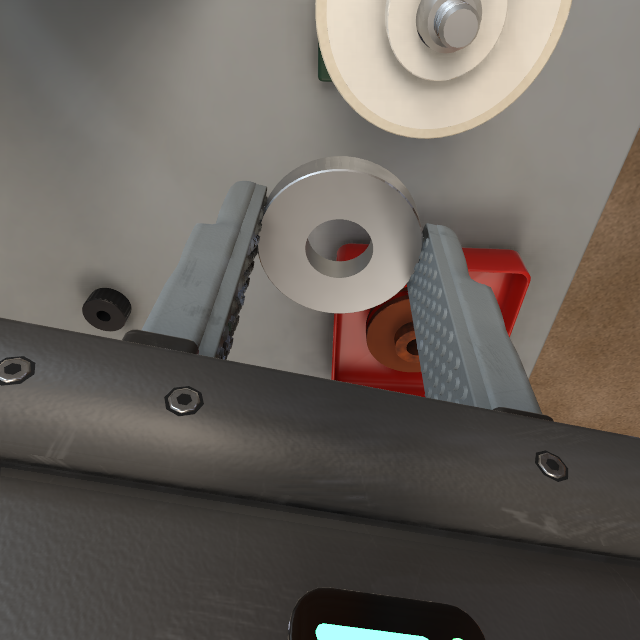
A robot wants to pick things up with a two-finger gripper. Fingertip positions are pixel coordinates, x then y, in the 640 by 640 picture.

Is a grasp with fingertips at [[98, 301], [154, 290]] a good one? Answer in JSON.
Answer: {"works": false, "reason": "finger_hits_object"}

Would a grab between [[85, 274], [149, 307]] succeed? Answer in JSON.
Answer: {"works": false, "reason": "slips"}

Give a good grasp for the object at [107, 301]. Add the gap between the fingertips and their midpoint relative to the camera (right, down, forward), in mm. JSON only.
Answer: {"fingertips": [[77, 289], [140, 322]], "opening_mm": 61, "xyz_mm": [-195, -13, 441]}

